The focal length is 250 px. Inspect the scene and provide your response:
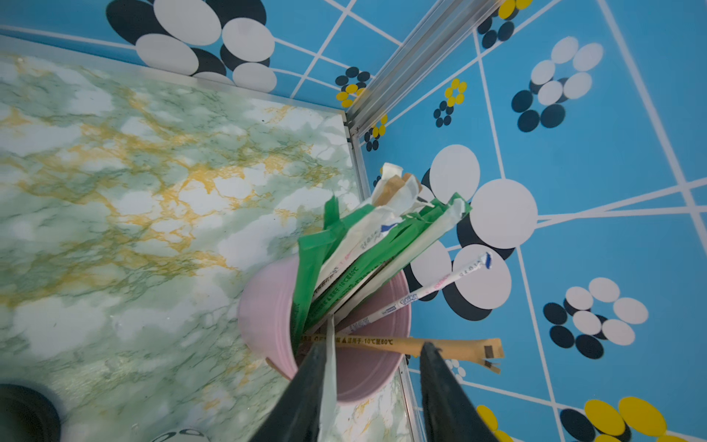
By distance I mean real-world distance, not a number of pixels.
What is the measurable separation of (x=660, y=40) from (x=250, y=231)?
40.6 cm

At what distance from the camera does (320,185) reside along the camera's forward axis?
0.358 metres

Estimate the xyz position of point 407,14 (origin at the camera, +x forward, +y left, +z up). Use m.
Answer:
(0.302, -0.042, 0.230)

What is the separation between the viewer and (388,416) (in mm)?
334

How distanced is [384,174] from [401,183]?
0.013m

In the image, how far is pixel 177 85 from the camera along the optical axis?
0.277m

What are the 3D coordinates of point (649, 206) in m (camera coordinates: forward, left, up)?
(0.202, -0.226, 0.006)

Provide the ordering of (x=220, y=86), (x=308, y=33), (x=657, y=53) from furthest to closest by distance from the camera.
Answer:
(x=220, y=86)
(x=308, y=33)
(x=657, y=53)

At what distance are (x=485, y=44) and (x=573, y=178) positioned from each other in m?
0.174

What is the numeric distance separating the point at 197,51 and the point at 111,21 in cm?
6.8

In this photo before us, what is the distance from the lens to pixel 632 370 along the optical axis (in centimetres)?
21.6

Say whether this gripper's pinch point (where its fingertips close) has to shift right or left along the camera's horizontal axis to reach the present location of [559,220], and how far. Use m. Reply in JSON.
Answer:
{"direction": "right", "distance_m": 0.189}

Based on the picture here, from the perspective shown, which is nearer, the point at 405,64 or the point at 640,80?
the point at 640,80

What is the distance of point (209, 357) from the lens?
0.778 feet

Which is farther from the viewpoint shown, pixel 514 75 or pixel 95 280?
pixel 514 75

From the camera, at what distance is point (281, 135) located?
1.115 feet

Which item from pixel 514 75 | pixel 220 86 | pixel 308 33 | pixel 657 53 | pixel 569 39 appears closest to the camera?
pixel 657 53

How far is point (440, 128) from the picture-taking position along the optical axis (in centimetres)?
34.4

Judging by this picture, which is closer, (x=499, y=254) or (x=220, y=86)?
(x=499, y=254)

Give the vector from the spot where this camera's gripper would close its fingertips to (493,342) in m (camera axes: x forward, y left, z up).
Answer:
(0.065, -0.079, -0.027)

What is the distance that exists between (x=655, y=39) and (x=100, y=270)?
0.486 meters

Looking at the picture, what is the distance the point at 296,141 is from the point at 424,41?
210 millimetres

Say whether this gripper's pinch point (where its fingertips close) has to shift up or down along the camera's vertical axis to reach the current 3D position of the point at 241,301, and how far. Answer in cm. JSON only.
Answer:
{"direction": "down", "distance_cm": 3.6}

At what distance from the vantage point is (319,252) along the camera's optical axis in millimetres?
113

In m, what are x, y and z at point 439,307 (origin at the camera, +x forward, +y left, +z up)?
(0.367, -0.099, -0.130)

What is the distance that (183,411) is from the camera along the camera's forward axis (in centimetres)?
21.8

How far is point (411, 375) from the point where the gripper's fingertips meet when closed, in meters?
0.370
